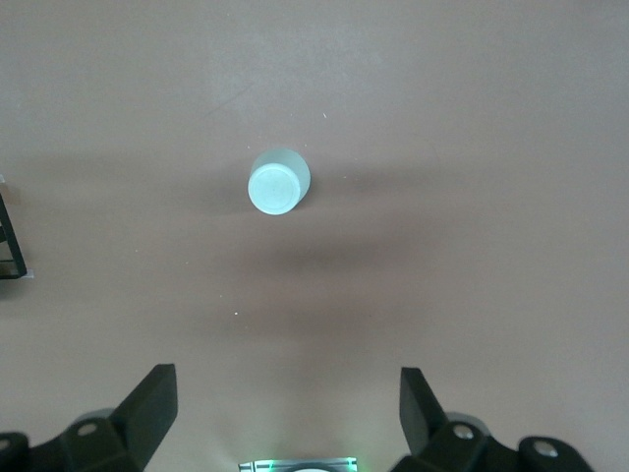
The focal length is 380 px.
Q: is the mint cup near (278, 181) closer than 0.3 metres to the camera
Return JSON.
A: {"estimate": false}
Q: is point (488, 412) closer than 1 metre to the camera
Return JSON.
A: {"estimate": true}
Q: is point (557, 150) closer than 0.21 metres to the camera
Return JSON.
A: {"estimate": false}
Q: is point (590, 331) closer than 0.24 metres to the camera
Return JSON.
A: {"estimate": false}
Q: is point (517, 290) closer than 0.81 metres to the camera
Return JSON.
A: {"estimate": true}
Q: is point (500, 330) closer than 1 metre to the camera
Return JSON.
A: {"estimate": true}
